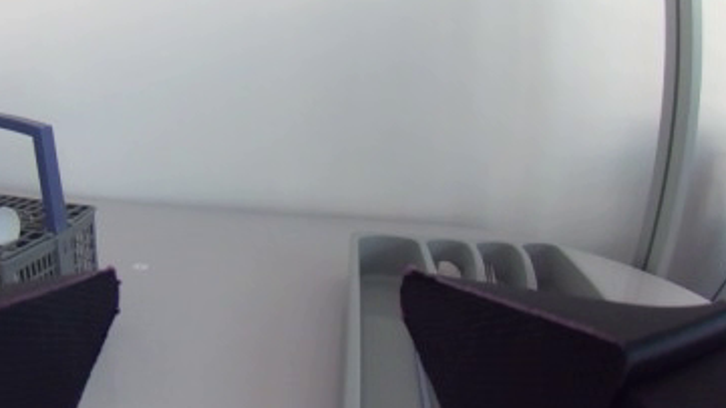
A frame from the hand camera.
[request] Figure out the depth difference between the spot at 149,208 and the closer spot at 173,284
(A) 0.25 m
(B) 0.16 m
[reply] (A) 0.25 m
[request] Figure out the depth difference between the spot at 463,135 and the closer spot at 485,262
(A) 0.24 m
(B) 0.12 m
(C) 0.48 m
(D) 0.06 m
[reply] (A) 0.24 m
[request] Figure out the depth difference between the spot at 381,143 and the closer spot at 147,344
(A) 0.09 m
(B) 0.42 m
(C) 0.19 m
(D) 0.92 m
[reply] (B) 0.42 m
